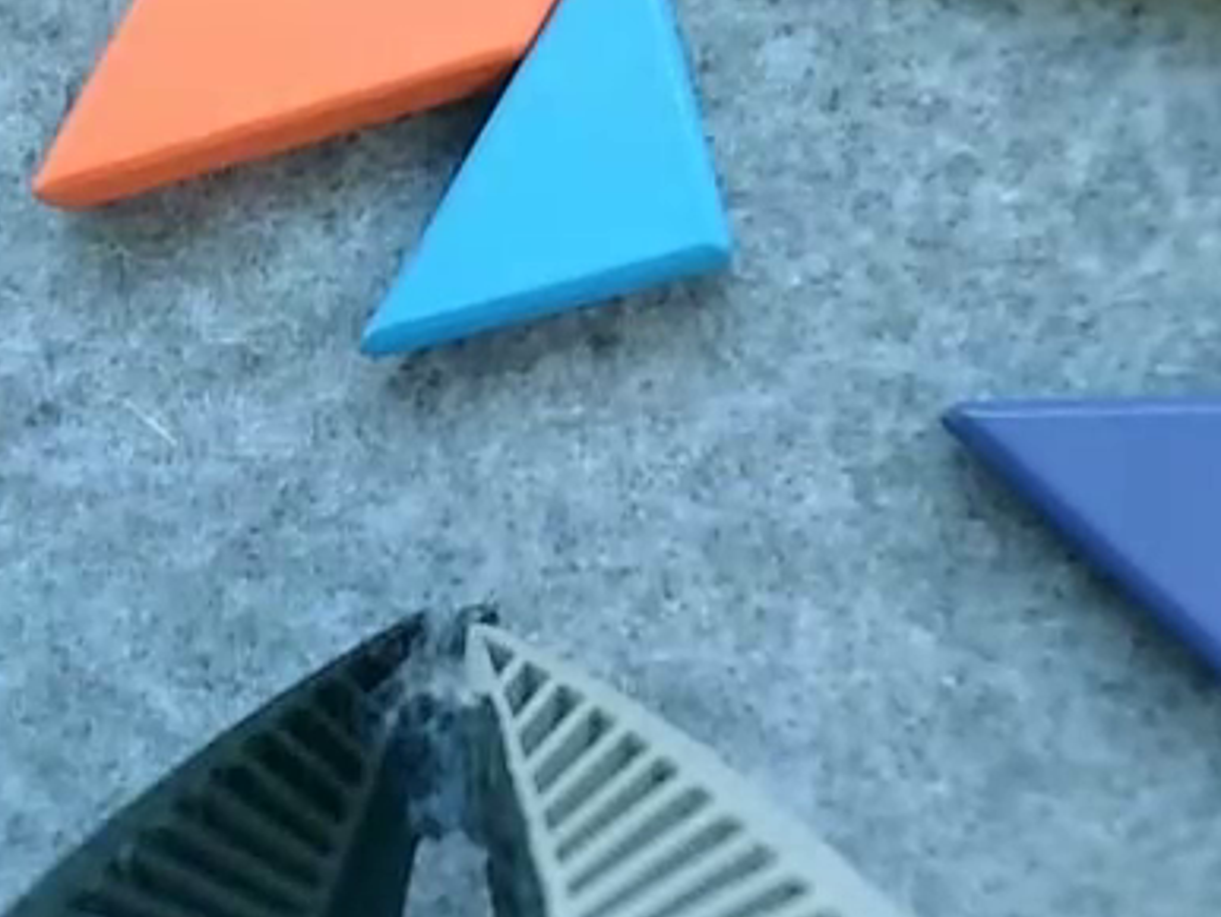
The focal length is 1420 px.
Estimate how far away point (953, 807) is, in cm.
12.6
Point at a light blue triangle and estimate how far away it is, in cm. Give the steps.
Pixel: (586, 200)
Opposite edges: (494, 115), (730, 252)
Size in the image = √((730 - 494)² + (252 - 115)²) = 273 px
Actual size ≈ 2.4 cm
Distance from the camera = focal length · actual size / size in the image = 1420 · 2.4 / 273 = 12.5 cm
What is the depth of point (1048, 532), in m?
0.126
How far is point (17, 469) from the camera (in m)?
0.143
